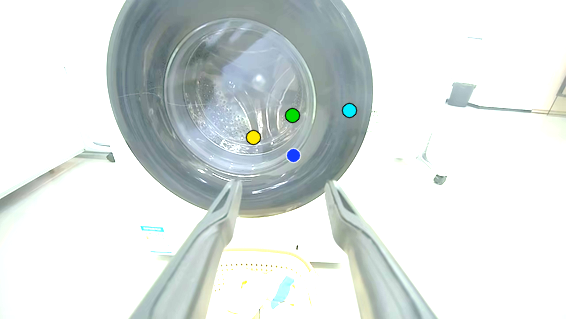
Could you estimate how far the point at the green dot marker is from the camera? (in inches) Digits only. 18.1
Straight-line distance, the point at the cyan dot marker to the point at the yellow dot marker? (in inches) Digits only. 8.7
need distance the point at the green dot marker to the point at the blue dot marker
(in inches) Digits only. 3.4
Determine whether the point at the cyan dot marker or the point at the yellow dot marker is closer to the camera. point at the cyan dot marker
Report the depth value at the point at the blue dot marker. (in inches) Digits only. 18.7
